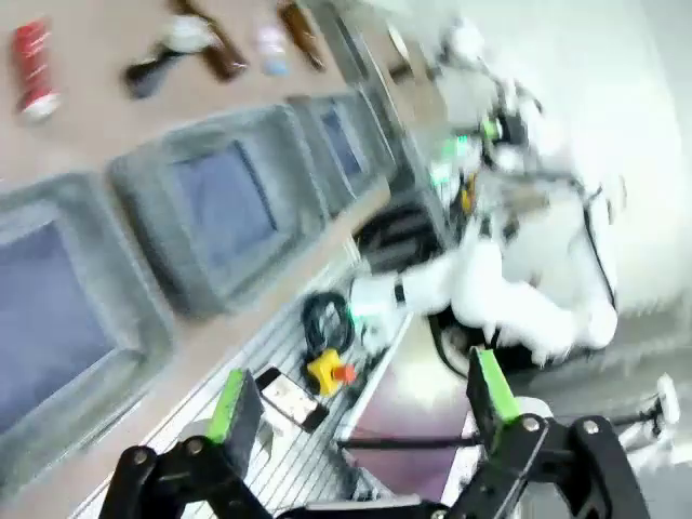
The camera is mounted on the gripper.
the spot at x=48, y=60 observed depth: 13.4 in
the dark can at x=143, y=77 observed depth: 16.7 in
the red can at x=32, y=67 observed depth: 11.3 in
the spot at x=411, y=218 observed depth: 93.5 in
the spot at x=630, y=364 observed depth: 108.4 in
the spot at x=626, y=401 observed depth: 98.4 in
